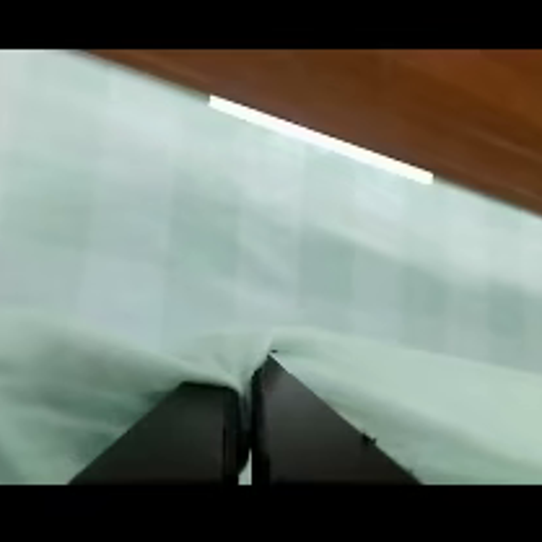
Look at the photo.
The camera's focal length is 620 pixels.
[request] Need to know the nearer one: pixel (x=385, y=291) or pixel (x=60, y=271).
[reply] pixel (x=60, y=271)
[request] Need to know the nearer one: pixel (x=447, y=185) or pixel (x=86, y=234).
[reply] pixel (x=86, y=234)
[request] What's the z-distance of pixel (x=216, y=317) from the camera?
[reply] 318 mm
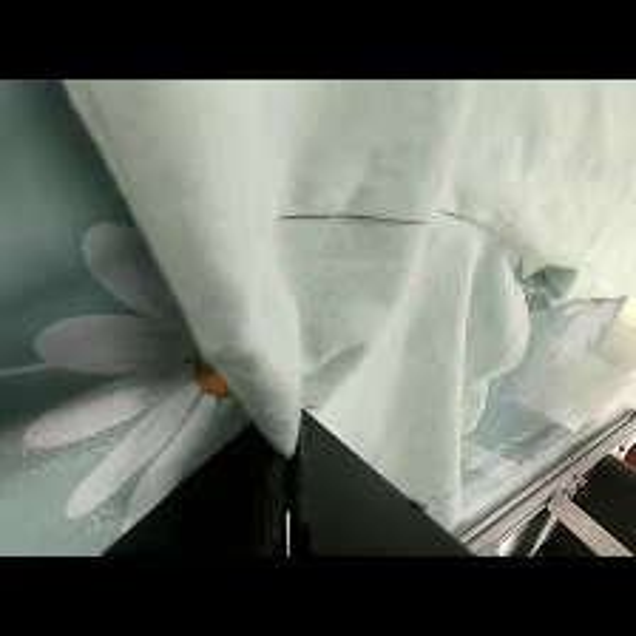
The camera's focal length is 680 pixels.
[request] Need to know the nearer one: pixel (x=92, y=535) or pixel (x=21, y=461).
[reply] pixel (x=21, y=461)
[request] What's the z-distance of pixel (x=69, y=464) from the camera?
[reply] 150 mm
